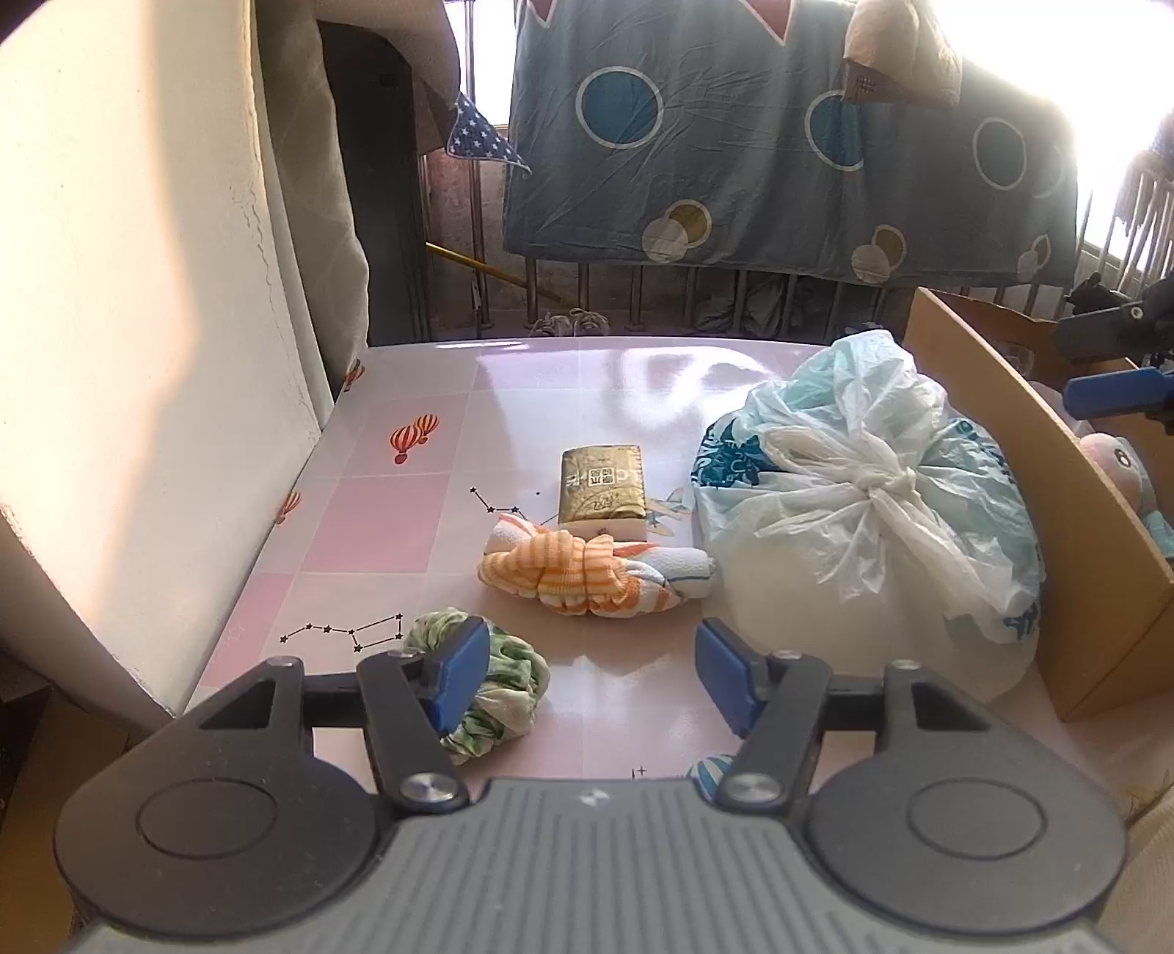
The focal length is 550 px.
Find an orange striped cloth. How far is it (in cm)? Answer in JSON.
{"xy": [605, 577], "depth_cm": 28.6}
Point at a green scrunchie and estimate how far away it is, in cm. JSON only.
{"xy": [503, 707], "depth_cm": 22.6}
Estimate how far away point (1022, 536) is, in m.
0.239
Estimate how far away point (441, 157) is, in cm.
130.3
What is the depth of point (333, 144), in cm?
37.6
